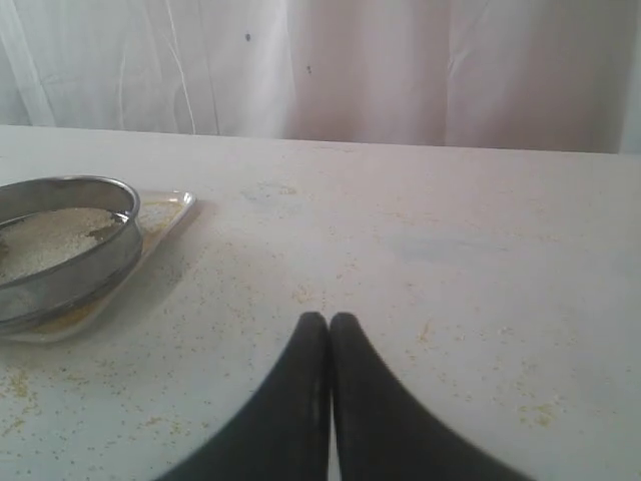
the surface at <410, 93> camera distance (cm): 74.8
d(the surface at <29, 202>, the sieve at <70, 270>) (cm): 19.5
the surface at <57, 303> camera depth (cm): 38.4
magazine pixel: Magazine not found.
